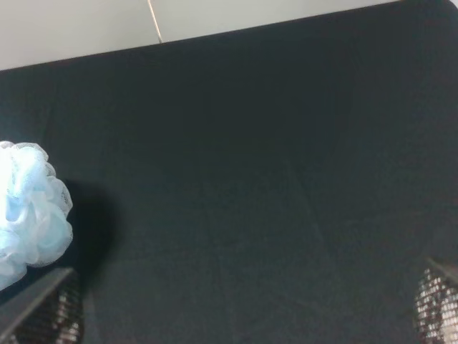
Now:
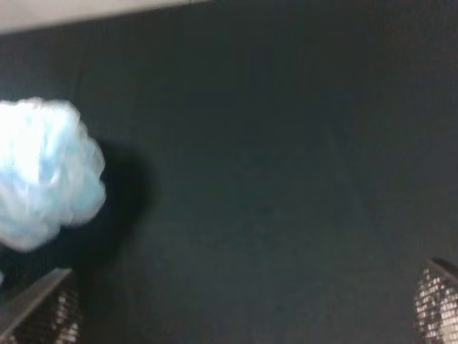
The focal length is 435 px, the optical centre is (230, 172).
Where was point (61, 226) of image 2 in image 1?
[28, 265]
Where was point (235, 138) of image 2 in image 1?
[201, 175]
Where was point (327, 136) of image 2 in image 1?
[287, 171]
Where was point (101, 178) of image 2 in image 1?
[68, 218]
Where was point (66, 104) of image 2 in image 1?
[35, 147]
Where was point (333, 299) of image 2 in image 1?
[295, 326]
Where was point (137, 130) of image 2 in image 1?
[105, 170]
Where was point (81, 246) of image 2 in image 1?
hidden
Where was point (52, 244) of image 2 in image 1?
[18, 284]
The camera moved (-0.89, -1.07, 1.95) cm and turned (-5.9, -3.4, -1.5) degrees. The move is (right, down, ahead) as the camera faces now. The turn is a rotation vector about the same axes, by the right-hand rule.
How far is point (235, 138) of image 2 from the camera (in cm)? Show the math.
Same point in image 1: (201, 175)
Lens distortion: small
Without the rotation = (201, 175) rotated by (5.9, 3.4, 1.5) degrees = (227, 130)
Parallax in x = 227 - 235 = -8 px, too small to triangulate
Depth by eye ≈ 46.8 cm
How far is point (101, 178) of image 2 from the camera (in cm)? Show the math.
Same point in image 1: (68, 218)
Lens distortion: small
Without the rotation = (68, 218) rotated by (5.9, 3.4, 1.5) degrees = (97, 169)
Parallax in y = 169 - 178 = -9 px, too small to triangulate
Depth by eye ≈ 46.3 cm
